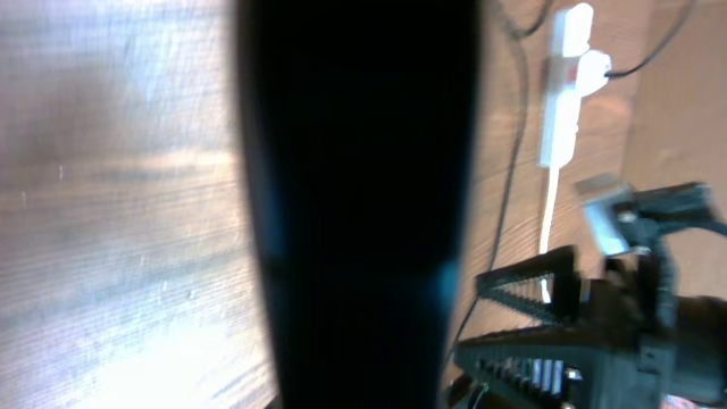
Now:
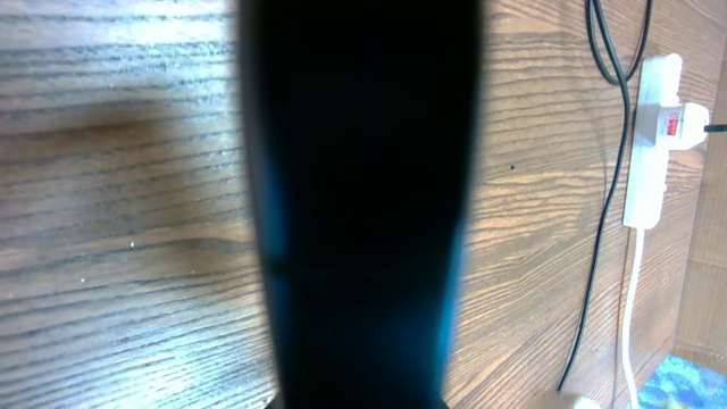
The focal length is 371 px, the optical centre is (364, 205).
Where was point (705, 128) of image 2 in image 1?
[606, 74]
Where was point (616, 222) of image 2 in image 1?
[530, 161]
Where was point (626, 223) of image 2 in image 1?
[542, 163]
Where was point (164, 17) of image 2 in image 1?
out of view
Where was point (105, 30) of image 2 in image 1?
out of view
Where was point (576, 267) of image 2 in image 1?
[487, 201]
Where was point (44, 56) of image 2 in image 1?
out of view
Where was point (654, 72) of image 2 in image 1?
[564, 22]
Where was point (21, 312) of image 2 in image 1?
out of view
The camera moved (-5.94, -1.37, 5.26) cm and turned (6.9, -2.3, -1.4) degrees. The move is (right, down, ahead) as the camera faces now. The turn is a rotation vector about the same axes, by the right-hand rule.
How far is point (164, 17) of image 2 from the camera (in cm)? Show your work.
In image 1: out of view, so can't triangulate
Depth ≈ 13.4 cm
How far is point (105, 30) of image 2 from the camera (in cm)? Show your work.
In image 1: out of view, so can't triangulate
Depth ≈ 12.6 cm
